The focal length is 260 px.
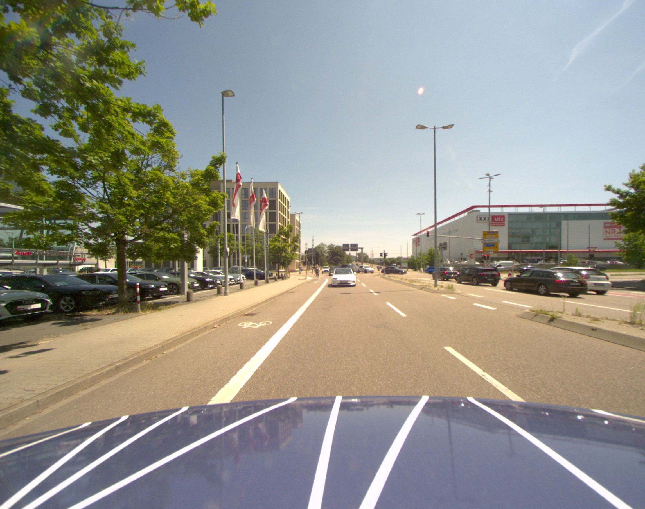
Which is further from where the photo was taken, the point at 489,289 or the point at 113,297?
the point at 489,289

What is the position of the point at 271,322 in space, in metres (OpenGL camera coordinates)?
(-1.55, -2.13, -7.96)

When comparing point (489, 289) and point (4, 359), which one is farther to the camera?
point (489, 289)

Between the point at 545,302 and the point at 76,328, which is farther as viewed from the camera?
the point at 545,302

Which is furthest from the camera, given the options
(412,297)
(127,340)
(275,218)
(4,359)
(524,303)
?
(275,218)

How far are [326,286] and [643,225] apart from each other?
28663 millimetres

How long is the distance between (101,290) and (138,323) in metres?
4.19

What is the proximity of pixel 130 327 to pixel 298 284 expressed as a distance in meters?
16.0

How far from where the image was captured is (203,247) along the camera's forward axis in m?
10.9

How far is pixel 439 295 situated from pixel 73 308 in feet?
50.3

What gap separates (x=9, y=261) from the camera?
21.3m

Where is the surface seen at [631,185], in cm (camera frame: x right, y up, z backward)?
(2931, 651, -2266)

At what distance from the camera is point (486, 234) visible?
109 ft

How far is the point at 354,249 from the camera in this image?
60.5m

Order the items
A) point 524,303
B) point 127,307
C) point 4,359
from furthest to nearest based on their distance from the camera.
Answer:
point 524,303, point 127,307, point 4,359

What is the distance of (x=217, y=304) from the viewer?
11109 mm

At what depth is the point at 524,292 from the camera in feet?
49.8

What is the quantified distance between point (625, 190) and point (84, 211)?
3734 cm

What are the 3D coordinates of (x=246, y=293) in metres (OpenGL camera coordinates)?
(-4.37, -2.31, -15.23)

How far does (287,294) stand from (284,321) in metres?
7.98

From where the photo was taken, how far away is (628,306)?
32.8ft

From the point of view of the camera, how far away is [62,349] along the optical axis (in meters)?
5.32

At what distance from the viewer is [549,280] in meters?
12.4
